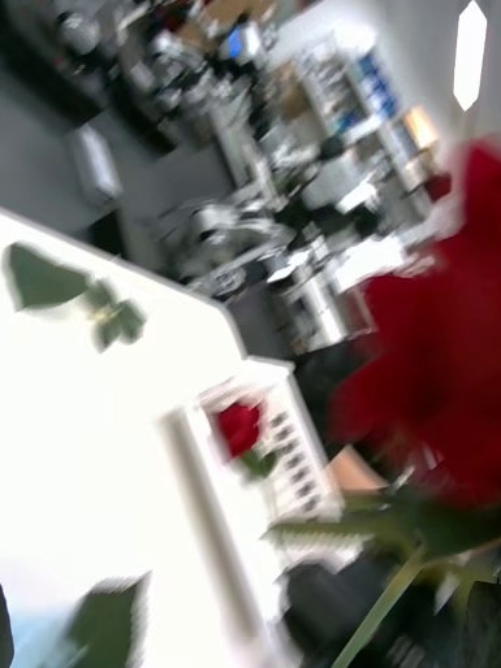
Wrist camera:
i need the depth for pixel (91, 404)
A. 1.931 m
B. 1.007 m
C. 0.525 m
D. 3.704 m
C. 0.525 m
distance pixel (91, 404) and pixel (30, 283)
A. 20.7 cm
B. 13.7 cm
B. 13.7 cm
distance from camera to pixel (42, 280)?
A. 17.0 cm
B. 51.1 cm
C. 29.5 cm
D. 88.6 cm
B. 51.1 cm
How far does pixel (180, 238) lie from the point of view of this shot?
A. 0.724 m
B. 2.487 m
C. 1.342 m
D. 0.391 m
B. 2.487 m
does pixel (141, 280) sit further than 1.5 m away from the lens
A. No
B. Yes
A. No
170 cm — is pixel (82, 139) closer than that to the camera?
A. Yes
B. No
B. No
